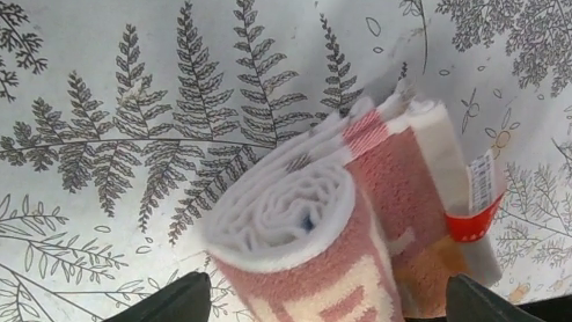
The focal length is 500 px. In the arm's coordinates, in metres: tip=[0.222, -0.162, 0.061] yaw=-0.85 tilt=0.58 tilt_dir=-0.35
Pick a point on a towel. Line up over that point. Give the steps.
Towel: at (338, 255)
Going straight down, the gripper lands at: (313, 269)
Error right in the image ≈ 0.009 m
Error up in the image ≈ 0.003 m
Image right, in the arm's axes = (cos(yaw), sin(yaw)) = (cos(-0.85), sin(-0.85)) = (0.660, -0.751)
Image up, in the arm's axes = (-sin(yaw), cos(yaw)) = (0.751, 0.660)
Move = error right · image right + error up · image up = 0.009 · (0.660, -0.751) + 0.003 · (0.751, 0.660) = (0.008, -0.005) m
Target = tip + move = (0.222, -0.162) + (0.008, -0.005) = (0.230, -0.167) m
Length of the move = √(0.008² + (-0.005)²) = 0.009 m
Already lined up (within 0.02 m)? 0.009 < 0.02, so yes
